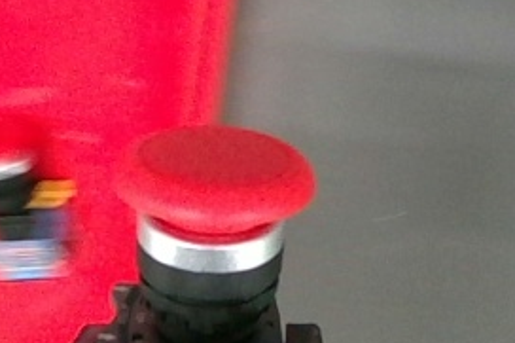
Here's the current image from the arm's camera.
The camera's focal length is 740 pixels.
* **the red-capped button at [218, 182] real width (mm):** 38
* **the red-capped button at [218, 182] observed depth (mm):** 140
